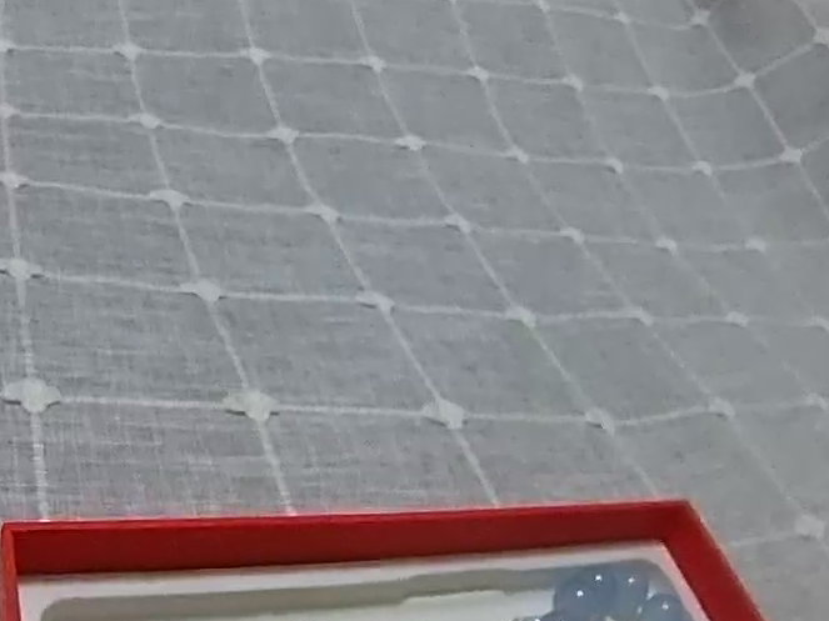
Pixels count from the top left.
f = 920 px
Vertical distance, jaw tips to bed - 8.8 cm.
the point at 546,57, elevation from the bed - 5.1 cm.
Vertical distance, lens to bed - 19.6 cm.
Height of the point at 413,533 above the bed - 5.1 cm.
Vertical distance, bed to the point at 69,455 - 0.0 cm.
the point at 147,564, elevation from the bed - 4.7 cm.
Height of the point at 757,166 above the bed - 4.5 cm.
